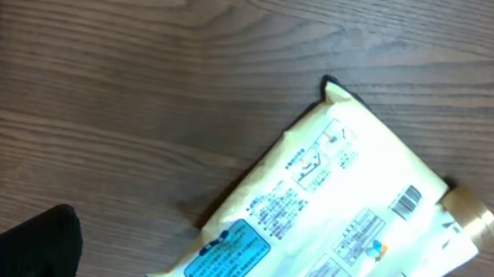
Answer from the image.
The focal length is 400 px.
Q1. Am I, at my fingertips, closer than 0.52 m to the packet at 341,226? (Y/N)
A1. Y

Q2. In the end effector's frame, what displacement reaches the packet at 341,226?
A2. 0.044 m right, 0.161 m down and 0.159 m forward

